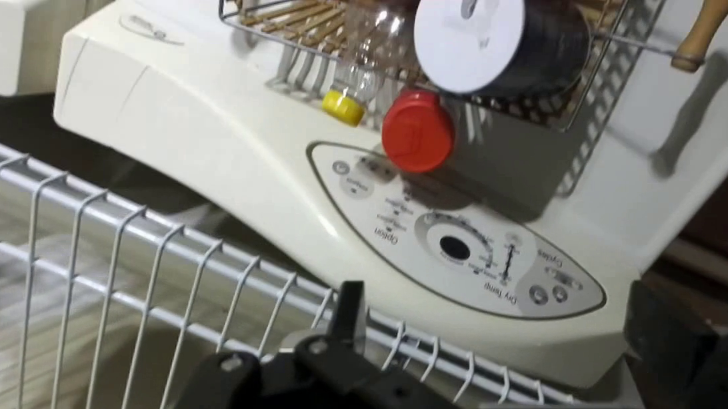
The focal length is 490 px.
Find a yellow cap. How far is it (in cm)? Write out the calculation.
Position in the image: (341, 107)
Endpoints: (324, 97), (362, 118)
Apparent span = sqrt((362 - 324)^2 + (118 - 97)^2) = 43 px
True span: about 3.5 cm
Depth = focal length * true span / apparent span = 490 * 3.5 / 43 = 39.9 cm
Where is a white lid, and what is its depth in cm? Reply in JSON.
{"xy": [465, 47], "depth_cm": 33.1}
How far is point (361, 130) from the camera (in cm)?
54.0
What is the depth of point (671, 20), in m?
0.474
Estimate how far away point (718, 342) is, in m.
0.120
